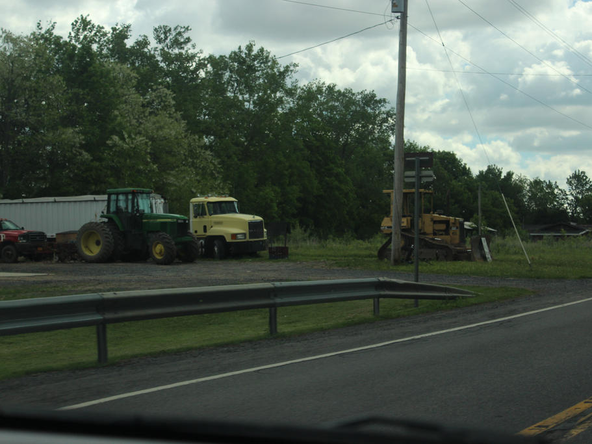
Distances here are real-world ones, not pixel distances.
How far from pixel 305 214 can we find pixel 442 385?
68611mm

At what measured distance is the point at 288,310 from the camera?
616 inches

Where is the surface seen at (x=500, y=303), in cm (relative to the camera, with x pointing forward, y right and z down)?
(1528, 451, 180)

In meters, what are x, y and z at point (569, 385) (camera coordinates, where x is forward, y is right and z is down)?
(6.96, 2.75, 1.64)

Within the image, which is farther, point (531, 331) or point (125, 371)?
point (531, 331)

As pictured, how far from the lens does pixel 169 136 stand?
159 ft

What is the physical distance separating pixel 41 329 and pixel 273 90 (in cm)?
5773

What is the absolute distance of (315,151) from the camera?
73.5 metres

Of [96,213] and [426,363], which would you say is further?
[96,213]

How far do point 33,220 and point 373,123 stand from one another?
50.6 meters

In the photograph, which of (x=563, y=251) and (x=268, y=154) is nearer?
(x=563, y=251)

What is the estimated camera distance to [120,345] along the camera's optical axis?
10.8 meters

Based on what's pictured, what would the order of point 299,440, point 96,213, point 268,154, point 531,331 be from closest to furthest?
point 299,440 → point 531,331 → point 96,213 → point 268,154

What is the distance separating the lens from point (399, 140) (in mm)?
26130

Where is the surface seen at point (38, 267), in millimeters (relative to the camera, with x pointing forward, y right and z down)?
(28179, -10369, 1829)

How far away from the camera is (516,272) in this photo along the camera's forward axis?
78.5 feet

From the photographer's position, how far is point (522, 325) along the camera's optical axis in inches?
454

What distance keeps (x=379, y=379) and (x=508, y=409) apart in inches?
63.7

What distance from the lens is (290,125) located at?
6602 centimetres

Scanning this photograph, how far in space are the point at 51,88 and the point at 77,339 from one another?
126 ft

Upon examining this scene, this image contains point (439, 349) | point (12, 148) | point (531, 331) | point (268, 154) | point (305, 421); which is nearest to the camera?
point (305, 421)

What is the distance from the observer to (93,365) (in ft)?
27.7

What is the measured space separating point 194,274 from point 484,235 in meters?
14.0
